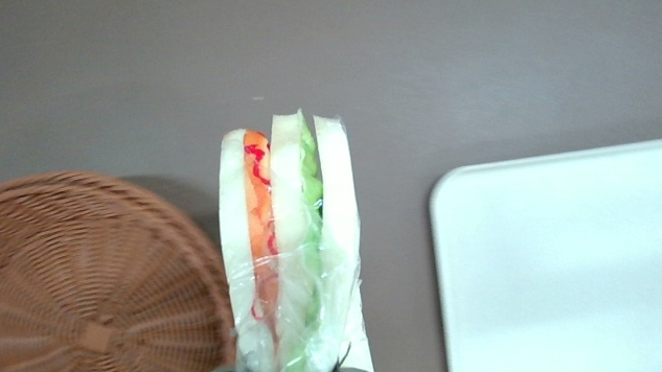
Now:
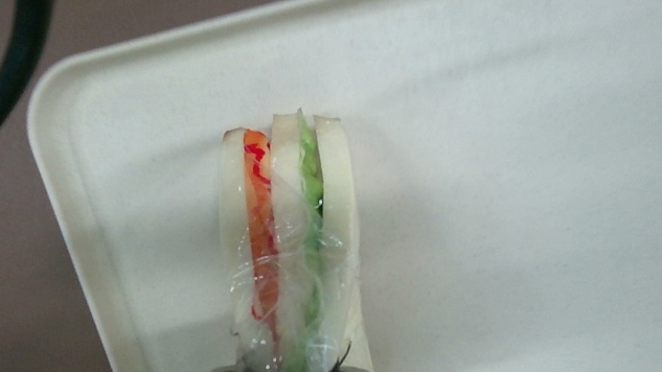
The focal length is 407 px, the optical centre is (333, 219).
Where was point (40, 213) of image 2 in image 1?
[413, 241]
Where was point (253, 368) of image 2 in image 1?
on the gripper
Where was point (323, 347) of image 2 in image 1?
moved
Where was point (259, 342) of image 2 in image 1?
moved
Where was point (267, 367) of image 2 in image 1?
moved
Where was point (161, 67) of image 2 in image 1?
[500, 171]
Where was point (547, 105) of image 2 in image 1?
out of view
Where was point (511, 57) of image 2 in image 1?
out of view
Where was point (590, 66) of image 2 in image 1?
out of view
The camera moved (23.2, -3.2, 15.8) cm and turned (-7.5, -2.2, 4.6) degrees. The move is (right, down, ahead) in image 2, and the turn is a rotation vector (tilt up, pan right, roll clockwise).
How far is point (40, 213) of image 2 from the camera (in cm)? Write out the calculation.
Same point in image 1: (413, 241)
Lens distortion: small
Corrected for the turn = (413, 241) rotated by (7.5, 2.2, -4.6) degrees = (429, 180)
Parallax in x = 429 - 40 = 389 px
Pixels from centre = 429 - 333 = 96 px
Depth = (focal length · move right - pixels from centre · move ahead) / parallax = (407 · 23.2 - 96 · 15.8) / 389 = (9442.4 - 1516.8) / 389 = 7925.6 / 389 = 20.4 cm
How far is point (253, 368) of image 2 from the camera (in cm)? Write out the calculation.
Same point in image 1: it moves with the camera, so can't triangulate
Depth by eye ≈ 11.0 cm
